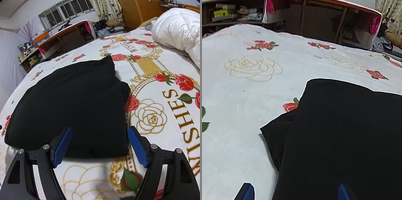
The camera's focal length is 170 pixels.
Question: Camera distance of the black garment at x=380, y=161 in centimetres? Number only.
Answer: 19.0

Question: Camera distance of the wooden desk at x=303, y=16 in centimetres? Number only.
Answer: 137.7

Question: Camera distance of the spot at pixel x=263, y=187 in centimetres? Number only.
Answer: 19.8

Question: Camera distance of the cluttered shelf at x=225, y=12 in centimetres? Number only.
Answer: 136.2

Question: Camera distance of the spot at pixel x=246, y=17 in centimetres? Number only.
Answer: 143.1

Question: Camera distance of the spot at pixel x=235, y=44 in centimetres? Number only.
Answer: 66.1

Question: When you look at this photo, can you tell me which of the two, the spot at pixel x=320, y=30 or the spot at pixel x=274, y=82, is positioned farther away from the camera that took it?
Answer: spot at pixel x=320, y=30

